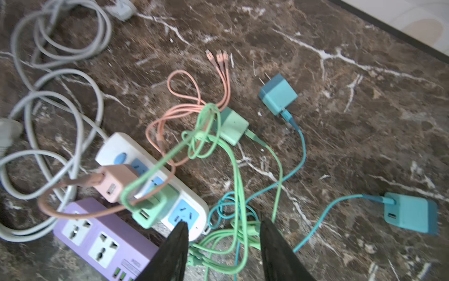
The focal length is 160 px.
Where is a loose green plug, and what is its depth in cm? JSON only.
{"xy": [233, 126], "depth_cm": 23.6}
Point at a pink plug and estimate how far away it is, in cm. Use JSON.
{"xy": [114, 179], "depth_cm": 18.4}
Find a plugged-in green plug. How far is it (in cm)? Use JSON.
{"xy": [155, 206], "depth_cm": 17.6}
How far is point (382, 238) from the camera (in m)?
0.229
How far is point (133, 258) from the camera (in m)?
0.213
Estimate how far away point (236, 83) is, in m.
0.274
